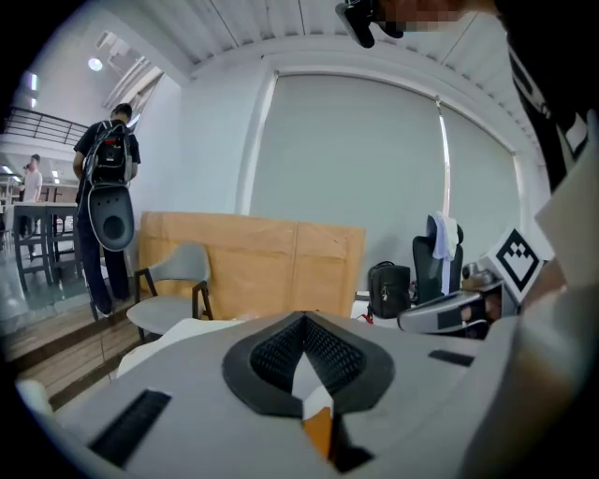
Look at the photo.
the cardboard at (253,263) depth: 890 millimeters
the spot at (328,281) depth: 847 millimeters
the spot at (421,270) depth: 680 millimeters
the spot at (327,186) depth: 1031 millimeters
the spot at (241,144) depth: 889 millimeters
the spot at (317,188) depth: 1038 millimeters
